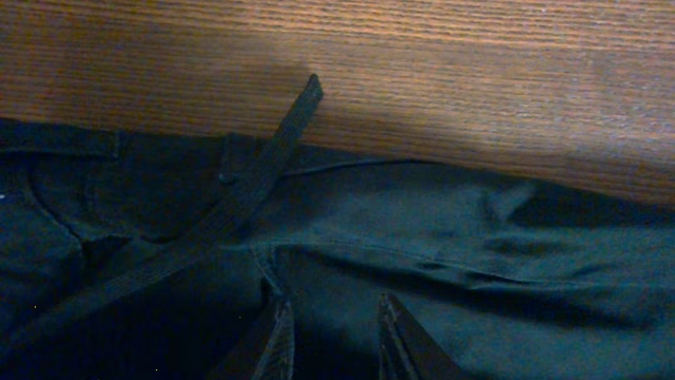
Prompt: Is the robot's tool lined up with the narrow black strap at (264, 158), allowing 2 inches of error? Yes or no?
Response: yes

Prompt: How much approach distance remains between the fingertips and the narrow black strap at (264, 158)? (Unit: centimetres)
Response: 4

